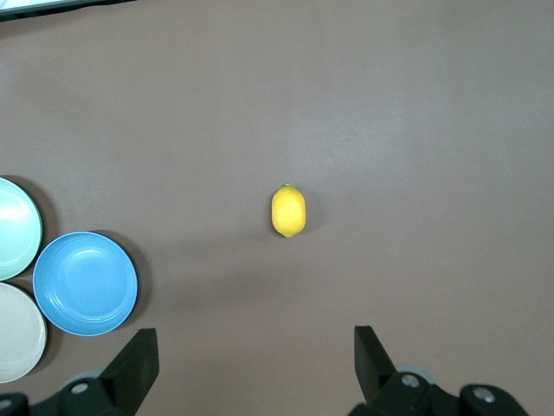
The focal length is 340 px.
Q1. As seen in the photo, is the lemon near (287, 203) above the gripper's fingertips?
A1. Yes.

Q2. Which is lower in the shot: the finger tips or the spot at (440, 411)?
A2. The spot at (440, 411) is lower in the shot.

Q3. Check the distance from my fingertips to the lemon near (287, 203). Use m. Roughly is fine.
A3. Something like 0.40 meters.

